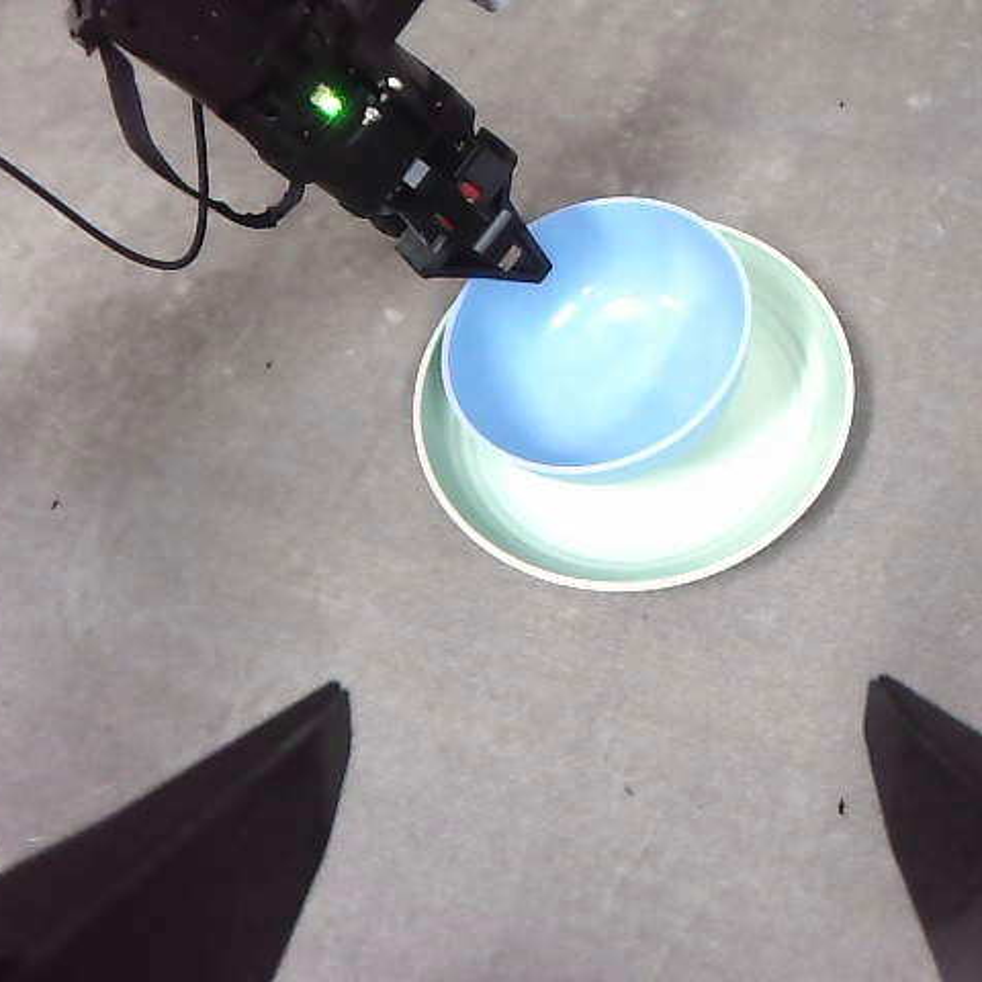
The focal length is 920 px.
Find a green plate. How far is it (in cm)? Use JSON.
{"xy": [680, 522], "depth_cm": 40.8}
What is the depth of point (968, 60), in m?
0.52
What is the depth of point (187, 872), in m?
0.08
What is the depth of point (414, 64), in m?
0.34
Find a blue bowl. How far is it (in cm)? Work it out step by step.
Position in the image: (594, 369)
Opposite edges: (492, 442), (718, 236)
Apparent span = sqrt((718 - 492)**2 + (442 - 236)**2) = 306 px
Physical span ~ 13.5 cm
Distance from the camera = focal length * physical span / apparent span = 920 * 13.5 / 306 = 40.6 cm
